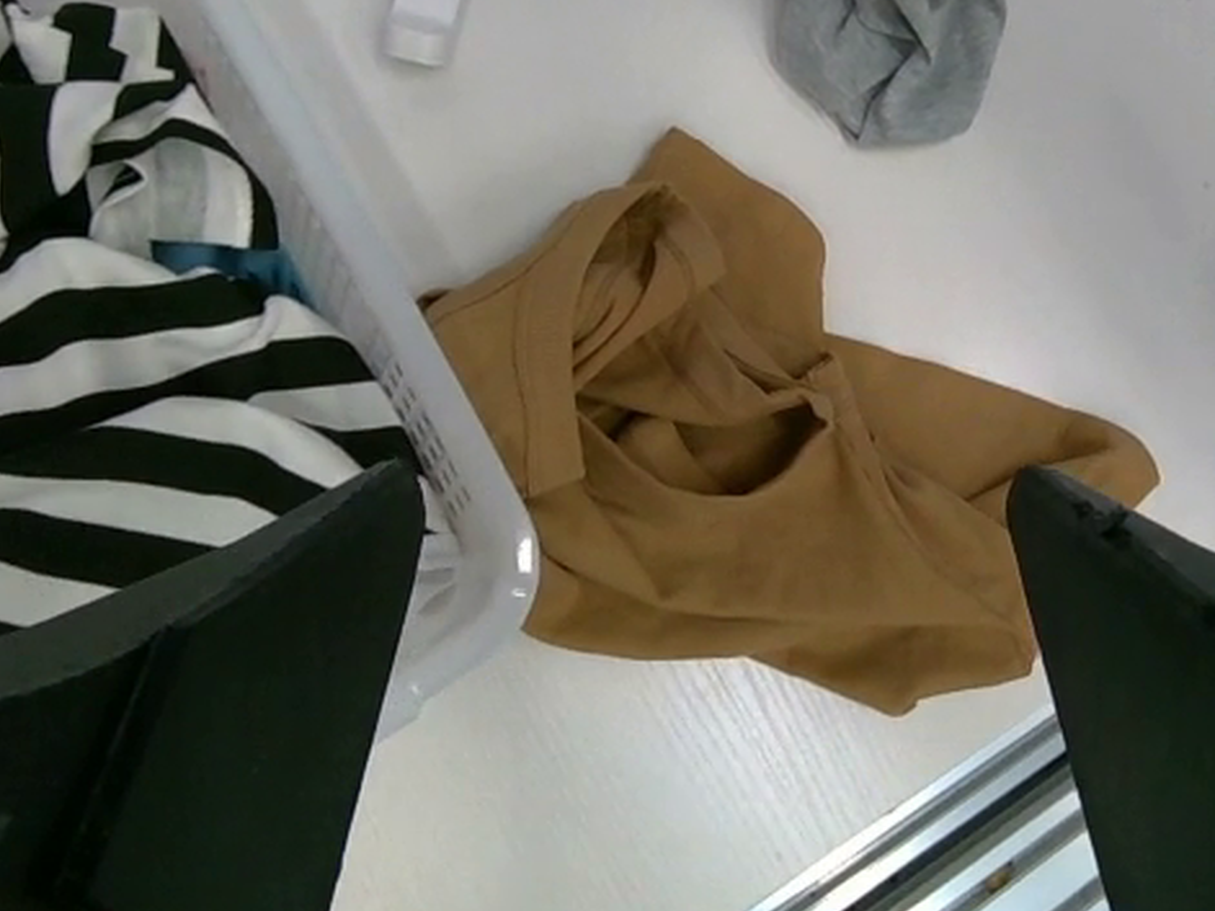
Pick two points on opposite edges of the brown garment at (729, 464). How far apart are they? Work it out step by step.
True span ≈ 29.2 cm
Edge pixels: (469, 286), (1029, 670)
Apparent span = sqrt((1029 - 469)^2 + (670 - 286)^2) = 679 px
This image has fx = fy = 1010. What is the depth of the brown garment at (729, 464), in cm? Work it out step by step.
Distance = focal length * true span / apparent span = 1010 * 29.2 / 679 = 43.4 cm
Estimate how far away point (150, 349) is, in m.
0.360
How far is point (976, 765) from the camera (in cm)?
47.6
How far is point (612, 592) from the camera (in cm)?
43.5
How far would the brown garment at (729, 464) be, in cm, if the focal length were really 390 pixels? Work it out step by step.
Distance = focal length * true span / apparent span = 390 * 29.2 / 679 = 16.8 cm
